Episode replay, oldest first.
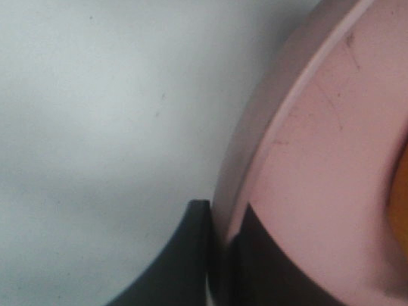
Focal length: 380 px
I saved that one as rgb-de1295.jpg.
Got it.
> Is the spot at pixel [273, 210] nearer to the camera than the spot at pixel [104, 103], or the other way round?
the spot at pixel [273, 210]
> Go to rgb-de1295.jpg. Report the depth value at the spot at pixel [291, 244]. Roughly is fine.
12cm
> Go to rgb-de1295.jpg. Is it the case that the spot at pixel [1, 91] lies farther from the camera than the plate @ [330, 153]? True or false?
true
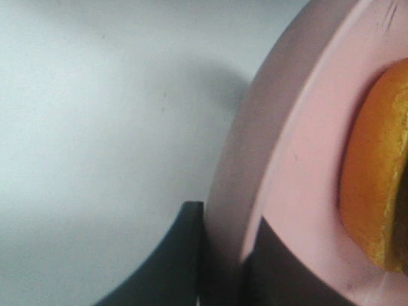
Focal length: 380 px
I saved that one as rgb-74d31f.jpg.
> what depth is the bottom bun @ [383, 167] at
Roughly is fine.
14cm
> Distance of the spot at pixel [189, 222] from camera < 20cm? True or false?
true
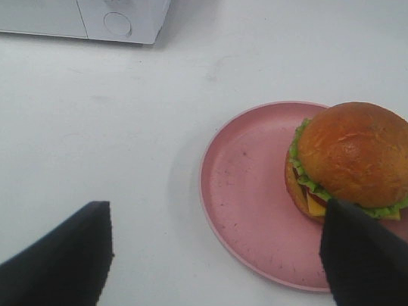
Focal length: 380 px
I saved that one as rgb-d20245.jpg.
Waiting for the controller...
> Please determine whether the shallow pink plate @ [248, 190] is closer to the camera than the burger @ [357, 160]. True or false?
false
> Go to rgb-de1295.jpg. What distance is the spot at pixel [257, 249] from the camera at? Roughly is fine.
9cm
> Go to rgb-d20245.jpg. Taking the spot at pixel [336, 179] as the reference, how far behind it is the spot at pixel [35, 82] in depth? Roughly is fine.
20cm
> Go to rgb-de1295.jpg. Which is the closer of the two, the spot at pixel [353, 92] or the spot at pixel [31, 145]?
the spot at pixel [353, 92]
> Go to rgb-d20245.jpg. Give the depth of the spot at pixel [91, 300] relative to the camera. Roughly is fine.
11cm
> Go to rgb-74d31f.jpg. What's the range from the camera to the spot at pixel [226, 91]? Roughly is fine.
28cm
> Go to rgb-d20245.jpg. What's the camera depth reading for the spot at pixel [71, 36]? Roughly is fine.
52cm
